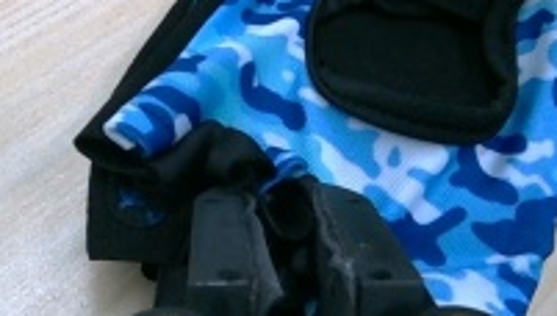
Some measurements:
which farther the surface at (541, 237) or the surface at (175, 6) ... The surface at (175, 6).
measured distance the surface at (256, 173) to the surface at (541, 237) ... 5.2 cm.
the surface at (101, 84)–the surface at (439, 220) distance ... 7.7 cm.
